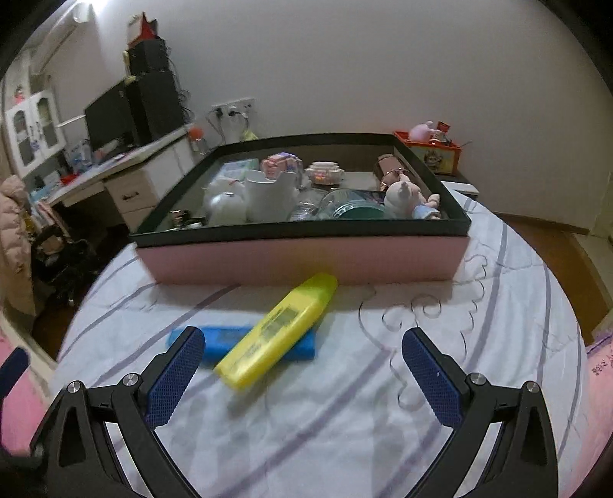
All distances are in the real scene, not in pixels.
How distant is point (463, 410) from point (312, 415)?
87mm

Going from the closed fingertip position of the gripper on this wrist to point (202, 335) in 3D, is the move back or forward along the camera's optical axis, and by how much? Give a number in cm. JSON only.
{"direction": "back", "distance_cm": 2.3}

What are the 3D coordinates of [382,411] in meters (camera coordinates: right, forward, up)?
(0.046, 0.111, -0.086)

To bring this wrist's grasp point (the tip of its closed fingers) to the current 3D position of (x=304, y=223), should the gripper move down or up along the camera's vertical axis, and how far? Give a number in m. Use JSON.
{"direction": "up", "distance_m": 0.062}

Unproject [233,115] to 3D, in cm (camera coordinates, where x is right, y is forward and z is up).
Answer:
(-37.0, 107.1, 80.6)

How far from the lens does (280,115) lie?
3.541 ft

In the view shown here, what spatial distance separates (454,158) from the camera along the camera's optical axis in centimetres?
91.8

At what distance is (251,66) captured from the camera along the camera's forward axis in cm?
87.9

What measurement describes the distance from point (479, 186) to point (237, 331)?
1.709 metres

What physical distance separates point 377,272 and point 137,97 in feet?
4.097

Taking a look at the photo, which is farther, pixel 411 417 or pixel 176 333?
pixel 176 333

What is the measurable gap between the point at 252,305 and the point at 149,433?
13.6 cm

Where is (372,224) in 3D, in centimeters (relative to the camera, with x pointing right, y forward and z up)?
(4.5, 14.5, 2.5)

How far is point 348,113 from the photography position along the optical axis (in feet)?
3.400

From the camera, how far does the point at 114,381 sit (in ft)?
0.417

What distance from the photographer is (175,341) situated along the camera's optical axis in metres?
0.090

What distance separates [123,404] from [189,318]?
0.127 m

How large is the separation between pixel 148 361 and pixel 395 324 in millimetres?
187

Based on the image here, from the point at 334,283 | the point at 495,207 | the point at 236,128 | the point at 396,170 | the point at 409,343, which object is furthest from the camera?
the point at 495,207

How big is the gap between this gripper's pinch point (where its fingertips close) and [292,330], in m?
0.009

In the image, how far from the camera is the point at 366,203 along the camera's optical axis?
0.168 metres

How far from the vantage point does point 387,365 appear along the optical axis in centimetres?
13.1

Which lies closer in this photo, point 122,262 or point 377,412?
point 377,412

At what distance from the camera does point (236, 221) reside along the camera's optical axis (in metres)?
0.215

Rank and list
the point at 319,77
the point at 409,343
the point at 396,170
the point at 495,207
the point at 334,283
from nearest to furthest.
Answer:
the point at 409,343 → the point at 334,283 → the point at 396,170 → the point at 319,77 → the point at 495,207

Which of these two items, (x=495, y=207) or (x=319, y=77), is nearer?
(x=319, y=77)

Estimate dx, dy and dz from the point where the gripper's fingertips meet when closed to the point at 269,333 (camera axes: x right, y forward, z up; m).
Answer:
(-0.019, 0.002, -0.004)
